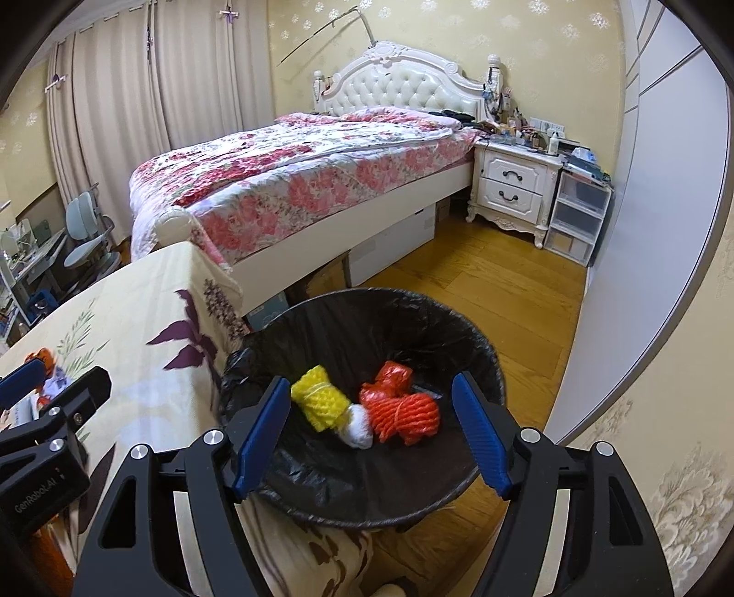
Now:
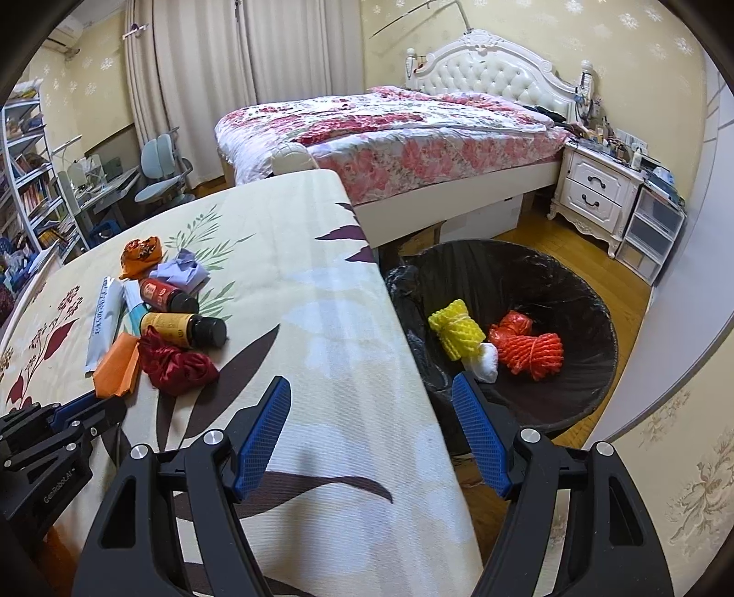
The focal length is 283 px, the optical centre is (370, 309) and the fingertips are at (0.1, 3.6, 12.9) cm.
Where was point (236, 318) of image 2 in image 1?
[91, 435]
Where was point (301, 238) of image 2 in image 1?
[137, 343]
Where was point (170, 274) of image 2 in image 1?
[51, 392]
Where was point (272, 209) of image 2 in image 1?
[126, 307]
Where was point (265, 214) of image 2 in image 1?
[120, 314]
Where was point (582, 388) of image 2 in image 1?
[454, 460]
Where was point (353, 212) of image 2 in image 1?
[186, 299]
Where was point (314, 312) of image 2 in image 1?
[136, 431]
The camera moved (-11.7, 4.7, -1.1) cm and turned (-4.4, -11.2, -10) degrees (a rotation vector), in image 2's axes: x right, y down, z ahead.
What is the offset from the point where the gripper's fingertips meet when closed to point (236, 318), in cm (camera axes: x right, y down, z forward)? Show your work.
Same point in image 1: (91, 435)
Lens distortion: too large to triangulate
Depth by eye: about 18.4 cm
Right of the camera: about -9.5 cm
Down from the camera: about 0.6 cm
From the fingertips = (right, down, depth) - fingertips = (-9.5, 0.6, 18.4) - (0.1, 3.6, 12.9) = (-9.6, -3.0, 5.5) cm
Is that point where the fingertips would close? no
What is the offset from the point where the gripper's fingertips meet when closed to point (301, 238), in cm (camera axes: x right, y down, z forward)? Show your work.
Same point in image 1: (137, 343)
Lens distortion: too large to triangulate
Depth by eye: about 25.3 cm
Right of the camera: about -6.5 cm
Down from the camera: about -6.6 cm
From the fingertips = (right, down, depth) - fingertips = (-6.5, -6.6, 25.3) - (0.1, 3.6, 12.9) = (-6.6, -10.2, 12.4) cm
Is that point where the fingertips would close? no
